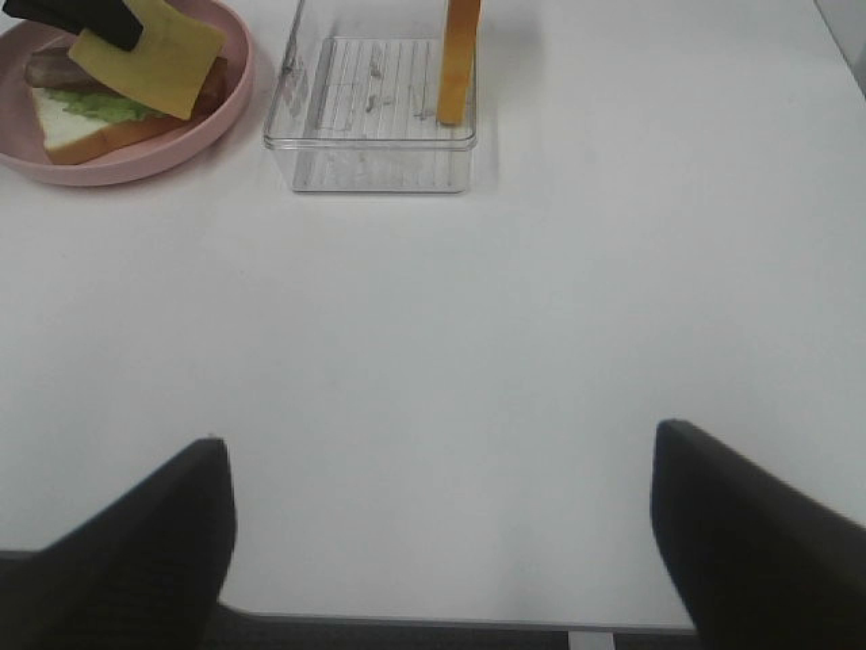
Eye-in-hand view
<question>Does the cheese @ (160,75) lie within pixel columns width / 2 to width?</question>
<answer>no</answer>
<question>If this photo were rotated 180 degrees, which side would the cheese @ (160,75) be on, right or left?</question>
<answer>right</answer>
